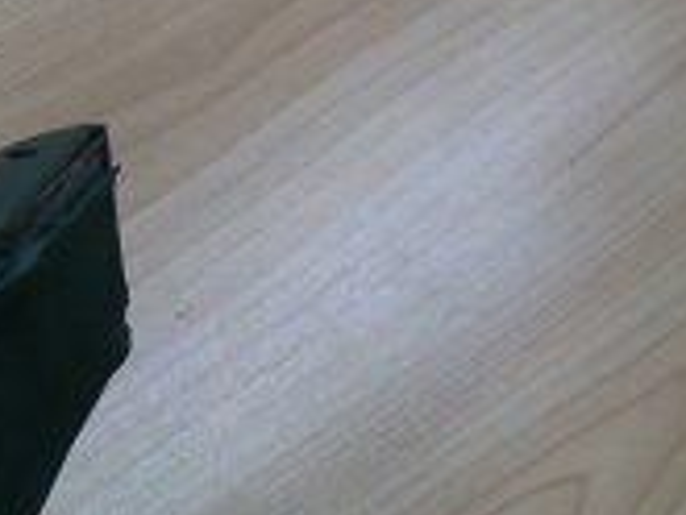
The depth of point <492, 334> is 18.9cm.
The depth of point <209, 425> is 17.5cm.
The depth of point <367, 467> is 17.5cm.
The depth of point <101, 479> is 16.9cm.
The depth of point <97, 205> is 10.0cm.
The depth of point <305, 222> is 19.6cm.
